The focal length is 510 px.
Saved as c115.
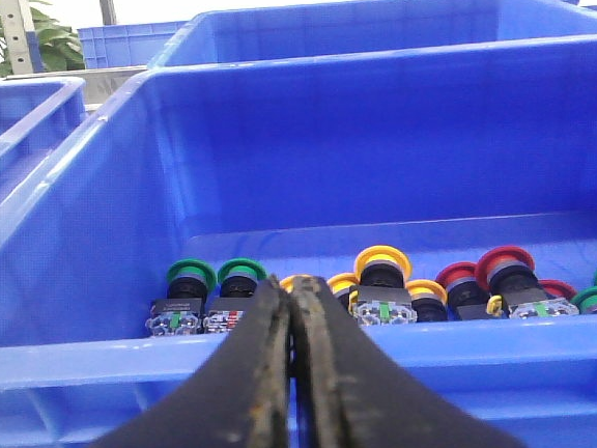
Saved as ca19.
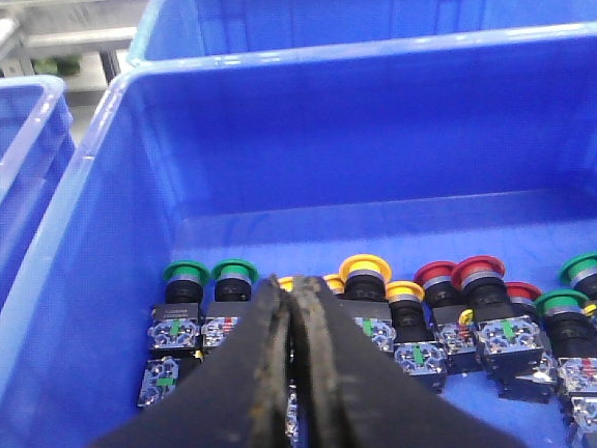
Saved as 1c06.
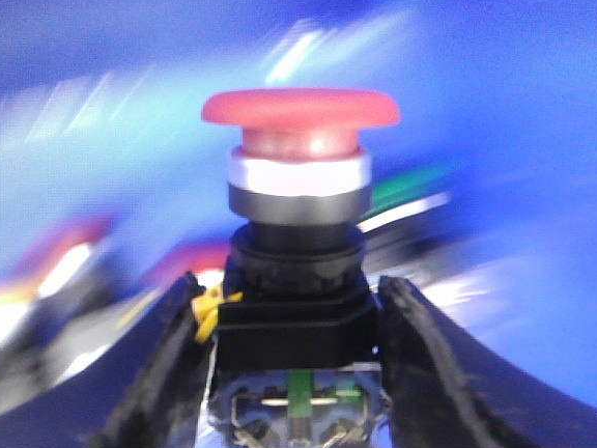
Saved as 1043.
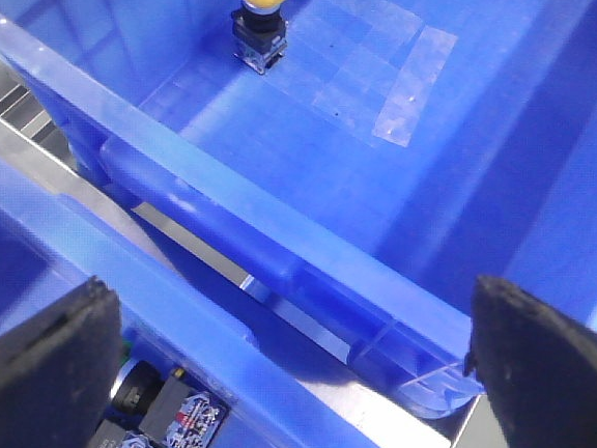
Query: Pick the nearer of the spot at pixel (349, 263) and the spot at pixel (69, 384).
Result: the spot at pixel (69, 384)
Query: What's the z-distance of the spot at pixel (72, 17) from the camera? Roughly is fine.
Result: 28 centimeters
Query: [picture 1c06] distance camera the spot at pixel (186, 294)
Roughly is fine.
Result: 10 centimeters
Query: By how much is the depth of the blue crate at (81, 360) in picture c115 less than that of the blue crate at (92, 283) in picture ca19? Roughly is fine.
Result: 15 centimeters
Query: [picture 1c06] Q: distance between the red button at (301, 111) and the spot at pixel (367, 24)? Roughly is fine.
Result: 18 centimeters
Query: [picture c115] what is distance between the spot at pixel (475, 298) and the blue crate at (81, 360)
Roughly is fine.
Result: 28 centimeters
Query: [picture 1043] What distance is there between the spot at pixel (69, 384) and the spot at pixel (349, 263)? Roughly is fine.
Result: 12 centimeters
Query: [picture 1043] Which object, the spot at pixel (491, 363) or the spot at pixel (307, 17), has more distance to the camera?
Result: the spot at pixel (307, 17)
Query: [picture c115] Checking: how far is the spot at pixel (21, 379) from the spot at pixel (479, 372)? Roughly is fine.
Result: 13 centimeters
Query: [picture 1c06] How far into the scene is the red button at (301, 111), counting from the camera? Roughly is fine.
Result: 10 centimeters
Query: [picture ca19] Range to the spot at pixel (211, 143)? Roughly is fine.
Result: 43 centimeters
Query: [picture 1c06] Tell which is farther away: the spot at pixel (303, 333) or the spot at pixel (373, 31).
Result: the spot at pixel (373, 31)
